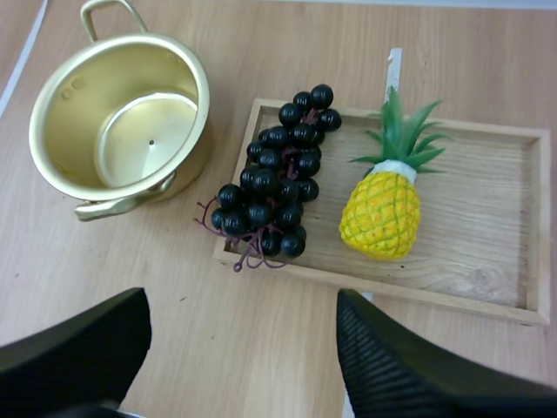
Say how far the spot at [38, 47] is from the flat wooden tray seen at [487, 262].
It comes to 56 centimeters.

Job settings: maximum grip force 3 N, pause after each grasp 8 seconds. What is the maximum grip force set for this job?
The maximum grip force is set to 3 N.

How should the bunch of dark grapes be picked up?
Grip the bunch gently around its middle and lift slowly so that no grapes come loose.

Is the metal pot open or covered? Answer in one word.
Open

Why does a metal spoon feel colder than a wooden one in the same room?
Metal conducts heat away from your hand faster than wood does.

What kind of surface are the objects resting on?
A light wood-grain tabletop

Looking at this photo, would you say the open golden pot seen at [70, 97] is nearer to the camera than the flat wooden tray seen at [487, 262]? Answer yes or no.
No

